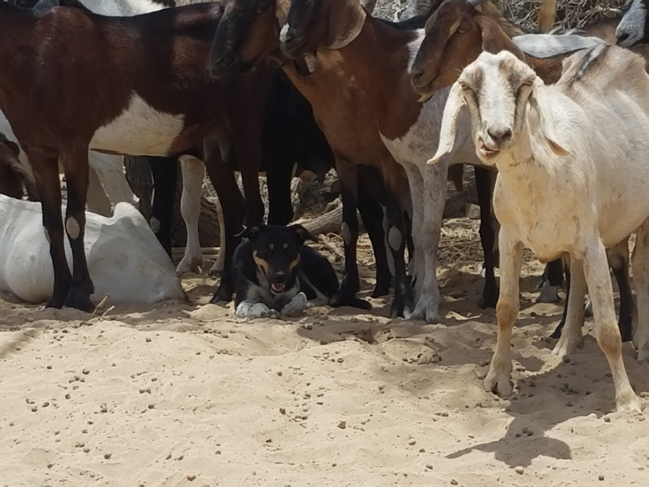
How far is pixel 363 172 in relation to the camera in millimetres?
8547

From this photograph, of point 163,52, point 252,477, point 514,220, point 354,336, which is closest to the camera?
point 252,477

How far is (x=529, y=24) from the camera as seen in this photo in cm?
1245

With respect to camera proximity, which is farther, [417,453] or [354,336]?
[354,336]

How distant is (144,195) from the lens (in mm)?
11000

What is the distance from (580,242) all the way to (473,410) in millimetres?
992

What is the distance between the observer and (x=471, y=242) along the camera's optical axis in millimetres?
10797

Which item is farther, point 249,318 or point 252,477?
point 249,318

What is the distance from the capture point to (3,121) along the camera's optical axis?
9.32m

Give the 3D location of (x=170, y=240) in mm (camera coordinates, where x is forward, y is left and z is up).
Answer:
(9570, 1403, 31)

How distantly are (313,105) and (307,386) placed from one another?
3078 mm

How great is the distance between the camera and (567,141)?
5117mm

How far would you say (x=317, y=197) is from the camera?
496 inches

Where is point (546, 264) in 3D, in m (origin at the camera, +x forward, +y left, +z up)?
(8.41, -1.77, -0.17)

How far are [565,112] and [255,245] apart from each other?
3038 millimetres

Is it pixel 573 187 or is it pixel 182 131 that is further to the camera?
pixel 182 131

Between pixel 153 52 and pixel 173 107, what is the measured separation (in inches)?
17.3

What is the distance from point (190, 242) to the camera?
9.77 meters

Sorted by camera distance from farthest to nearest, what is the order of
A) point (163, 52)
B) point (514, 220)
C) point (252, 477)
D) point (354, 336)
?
point (163, 52) > point (354, 336) > point (514, 220) > point (252, 477)

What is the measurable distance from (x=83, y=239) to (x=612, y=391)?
408 cm

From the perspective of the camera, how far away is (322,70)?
7777 mm

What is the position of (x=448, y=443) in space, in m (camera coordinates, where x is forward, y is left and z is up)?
(4.75, -0.56, -0.90)

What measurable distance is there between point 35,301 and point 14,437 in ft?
11.1
